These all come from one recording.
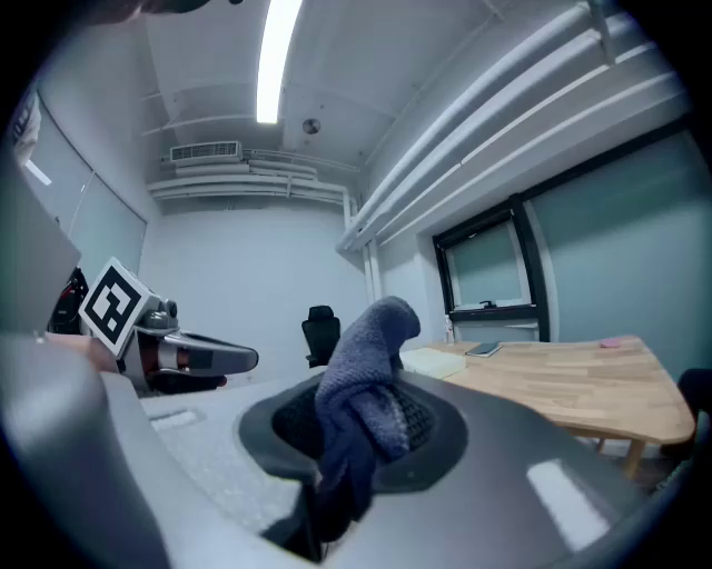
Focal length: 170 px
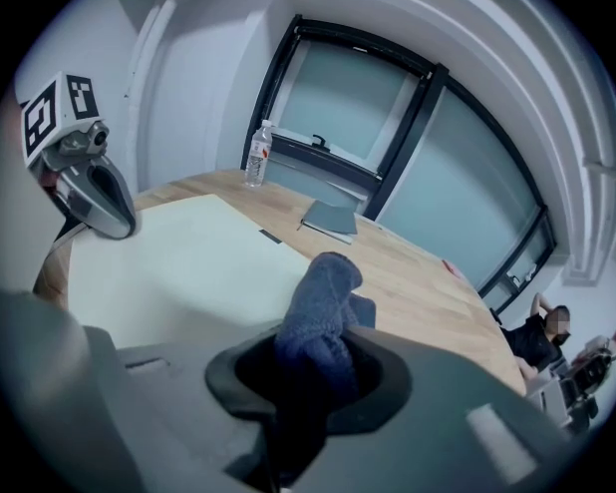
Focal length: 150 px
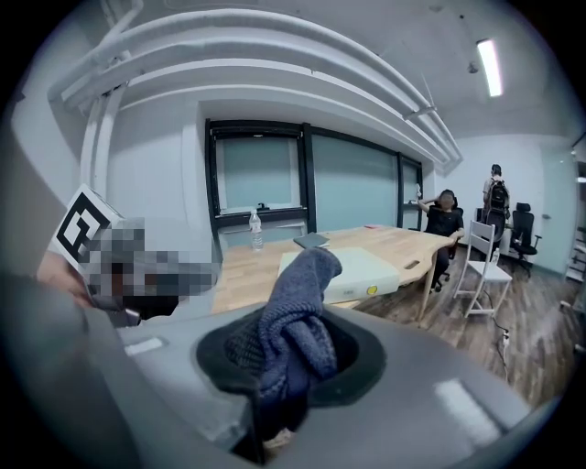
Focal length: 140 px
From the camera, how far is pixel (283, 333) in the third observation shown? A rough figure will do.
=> That's 6cm.
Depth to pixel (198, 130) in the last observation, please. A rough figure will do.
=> Roughly 74cm from the viewpoint.
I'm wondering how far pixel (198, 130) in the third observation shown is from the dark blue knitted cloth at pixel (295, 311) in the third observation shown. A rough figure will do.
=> The distance is about 122cm.
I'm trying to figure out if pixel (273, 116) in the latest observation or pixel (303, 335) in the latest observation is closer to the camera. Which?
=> Pixel (303, 335) in the latest observation, by the look of it.
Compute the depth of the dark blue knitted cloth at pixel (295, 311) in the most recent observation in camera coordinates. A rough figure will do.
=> The camera is 7cm from the dark blue knitted cloth at pixel (295, 311) in the most recent observation.
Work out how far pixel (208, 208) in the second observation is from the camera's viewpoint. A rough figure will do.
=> It's roughly 21cm from the lens.
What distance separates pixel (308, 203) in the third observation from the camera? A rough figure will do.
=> Looks like 135cm.
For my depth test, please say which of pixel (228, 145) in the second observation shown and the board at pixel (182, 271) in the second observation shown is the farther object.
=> pixel (228, 145) in the second observation shown
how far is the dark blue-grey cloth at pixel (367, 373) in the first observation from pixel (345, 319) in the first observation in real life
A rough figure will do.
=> It's about 237cm.
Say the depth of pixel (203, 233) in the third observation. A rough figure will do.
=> Maybe 86cm.
